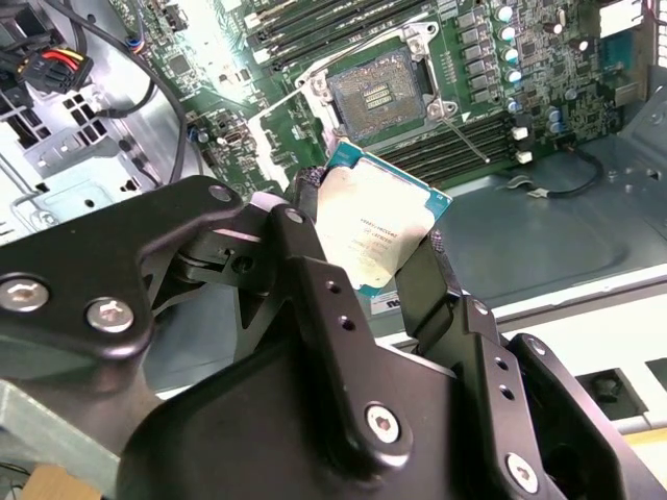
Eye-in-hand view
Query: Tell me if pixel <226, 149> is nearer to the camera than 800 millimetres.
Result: Yes.
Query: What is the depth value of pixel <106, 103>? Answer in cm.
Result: Approximately 31.7 centimetres.
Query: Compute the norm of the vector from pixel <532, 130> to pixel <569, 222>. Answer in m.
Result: Approximately 0.086 metres.
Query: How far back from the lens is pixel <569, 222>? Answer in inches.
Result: Approximately 10.1 inches.
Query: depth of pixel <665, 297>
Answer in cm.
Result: Approximately 20.0 centimetres.
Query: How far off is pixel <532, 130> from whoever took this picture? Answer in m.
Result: Approximately 0.305 metres.
